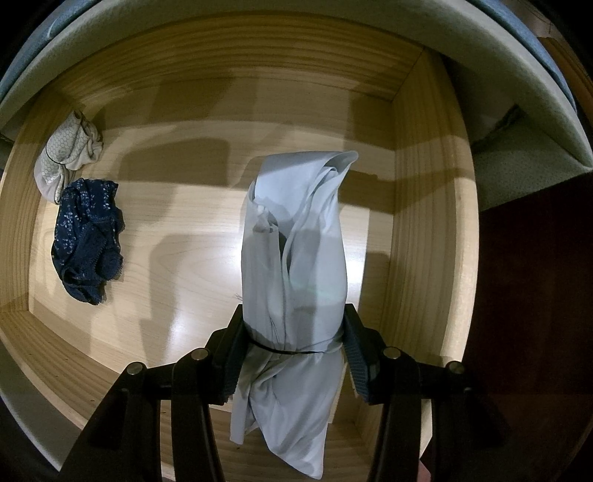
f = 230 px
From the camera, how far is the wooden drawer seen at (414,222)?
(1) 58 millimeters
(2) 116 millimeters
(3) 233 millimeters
(2)
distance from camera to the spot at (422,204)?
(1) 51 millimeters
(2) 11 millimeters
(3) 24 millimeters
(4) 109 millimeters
(4)
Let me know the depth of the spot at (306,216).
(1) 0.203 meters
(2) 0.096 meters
(2)
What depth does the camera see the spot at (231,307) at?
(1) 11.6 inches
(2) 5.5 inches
(2)
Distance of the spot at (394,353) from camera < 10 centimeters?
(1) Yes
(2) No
(1)
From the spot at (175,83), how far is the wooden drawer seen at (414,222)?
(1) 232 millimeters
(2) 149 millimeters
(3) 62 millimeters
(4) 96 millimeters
(1)
